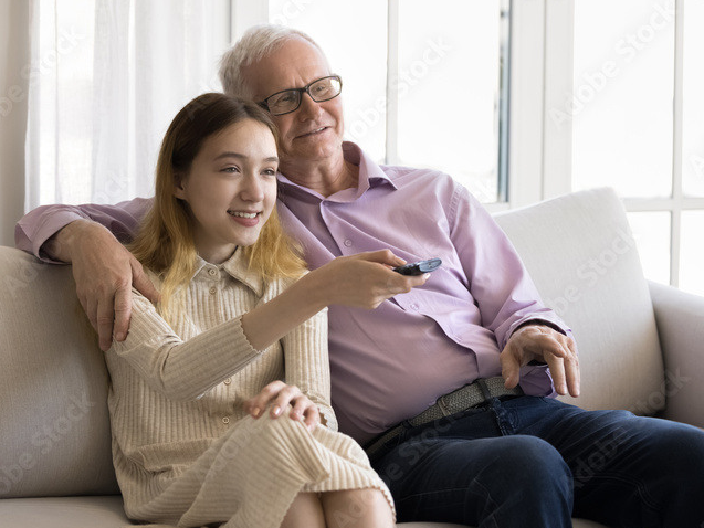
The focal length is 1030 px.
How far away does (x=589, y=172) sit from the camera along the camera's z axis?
3241 mm

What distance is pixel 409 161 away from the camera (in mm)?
3021

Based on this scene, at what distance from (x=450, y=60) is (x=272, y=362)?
5.37 feet

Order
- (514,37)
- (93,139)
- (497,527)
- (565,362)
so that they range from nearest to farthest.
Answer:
(497,527), (565,362), (93,139), (514,37)

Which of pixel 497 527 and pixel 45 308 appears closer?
pixel 497 527

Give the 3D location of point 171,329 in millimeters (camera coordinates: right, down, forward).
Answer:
(-275, 100, 1564)

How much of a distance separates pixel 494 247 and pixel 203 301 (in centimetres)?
60

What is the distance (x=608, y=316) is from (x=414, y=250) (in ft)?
1.63

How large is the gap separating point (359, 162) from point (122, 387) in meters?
0.63

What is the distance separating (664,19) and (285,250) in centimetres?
199

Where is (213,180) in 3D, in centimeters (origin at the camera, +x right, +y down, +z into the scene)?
(-22, -13, 164)

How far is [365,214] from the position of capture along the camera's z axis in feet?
6.27

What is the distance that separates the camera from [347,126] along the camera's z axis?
289cm

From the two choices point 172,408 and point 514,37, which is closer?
point 172,408

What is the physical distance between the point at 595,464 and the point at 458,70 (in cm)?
172

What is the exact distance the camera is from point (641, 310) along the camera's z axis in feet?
7.16

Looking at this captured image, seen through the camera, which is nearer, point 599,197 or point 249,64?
point 249,64

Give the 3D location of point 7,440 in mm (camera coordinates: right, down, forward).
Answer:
(-558, 285, 1644)

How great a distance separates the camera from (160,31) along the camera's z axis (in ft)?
8.37

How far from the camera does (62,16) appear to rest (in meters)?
2.52

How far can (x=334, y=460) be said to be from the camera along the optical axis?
4.43 feet

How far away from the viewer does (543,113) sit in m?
3.11

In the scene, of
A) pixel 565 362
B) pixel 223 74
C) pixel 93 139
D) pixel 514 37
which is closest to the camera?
pixel 565 362
